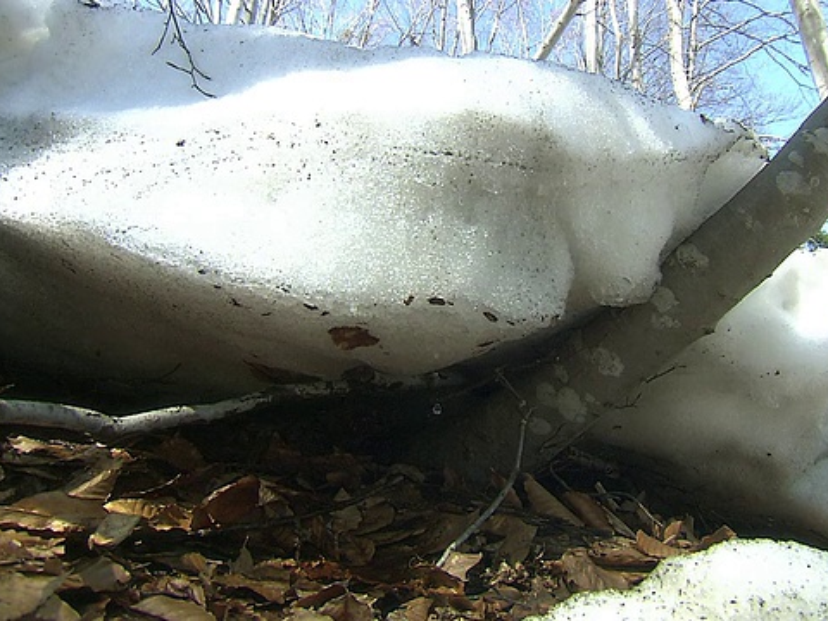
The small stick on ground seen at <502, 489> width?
7 millimeters
